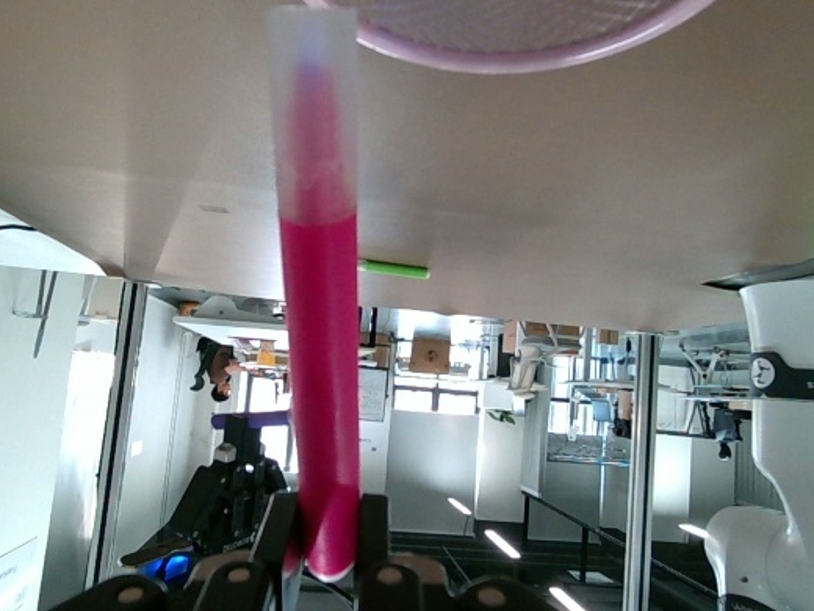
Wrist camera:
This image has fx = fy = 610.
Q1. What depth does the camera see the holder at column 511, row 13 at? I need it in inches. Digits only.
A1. 6.0

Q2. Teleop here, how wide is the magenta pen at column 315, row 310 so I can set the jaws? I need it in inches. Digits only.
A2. 0.6

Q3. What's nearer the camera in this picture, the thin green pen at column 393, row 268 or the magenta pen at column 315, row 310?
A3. magenta pen

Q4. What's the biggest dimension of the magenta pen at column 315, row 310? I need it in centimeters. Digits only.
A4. 12.4

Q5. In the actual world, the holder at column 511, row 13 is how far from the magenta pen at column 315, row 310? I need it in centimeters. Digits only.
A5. 9.4

